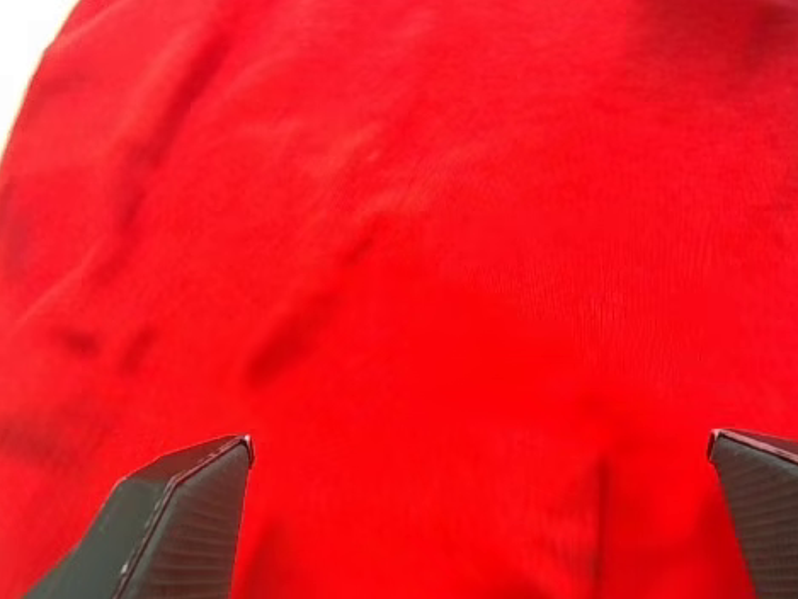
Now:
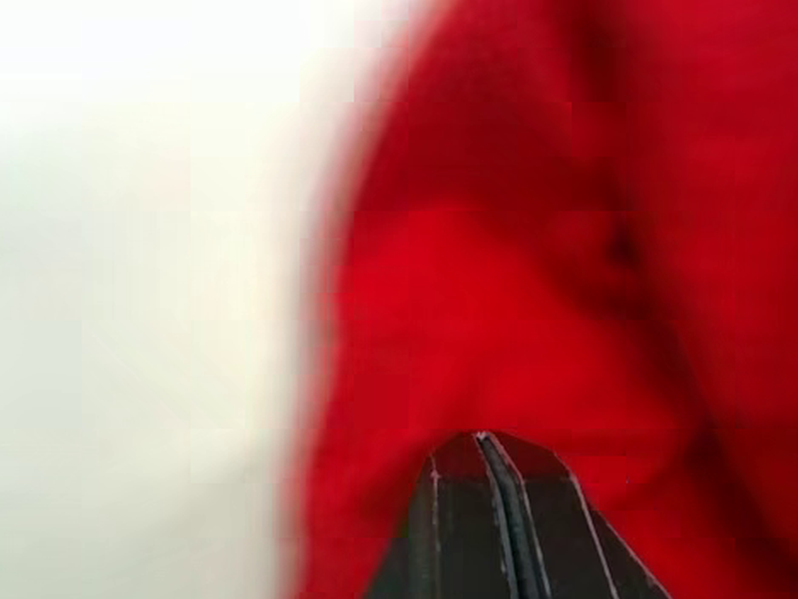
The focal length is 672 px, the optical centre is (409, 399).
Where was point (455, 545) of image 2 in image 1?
moved
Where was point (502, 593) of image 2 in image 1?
moved
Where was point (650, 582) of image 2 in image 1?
on the gripper
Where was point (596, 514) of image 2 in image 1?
on the gripper
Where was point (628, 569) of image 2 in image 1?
on the gripper
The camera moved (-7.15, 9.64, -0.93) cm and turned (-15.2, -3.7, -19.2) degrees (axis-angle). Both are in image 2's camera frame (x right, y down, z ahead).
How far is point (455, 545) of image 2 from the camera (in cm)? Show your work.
Same point in image 1: it moved, so can't triangulate
Depth ≈ 6.6 cm
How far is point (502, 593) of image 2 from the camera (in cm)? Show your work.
Same point in image 1: it moved, so can't triangulate
Depth ≈ 6.2 cm
